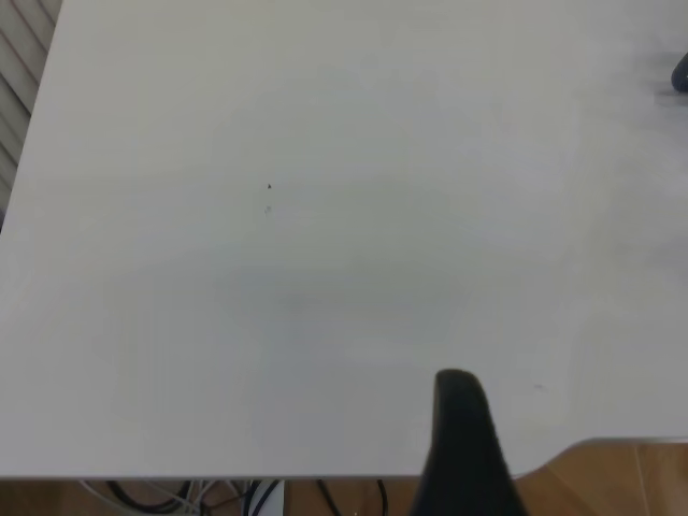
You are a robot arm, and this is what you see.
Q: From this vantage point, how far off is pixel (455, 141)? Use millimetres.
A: 558 mm.
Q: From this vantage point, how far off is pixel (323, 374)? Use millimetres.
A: 473 mm.
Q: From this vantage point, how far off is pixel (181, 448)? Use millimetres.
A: 453 mm.
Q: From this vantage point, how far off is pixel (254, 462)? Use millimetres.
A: 448 mm.
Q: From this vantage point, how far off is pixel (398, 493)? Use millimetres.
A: 86 mm.
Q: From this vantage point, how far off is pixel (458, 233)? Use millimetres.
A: 519 mm.
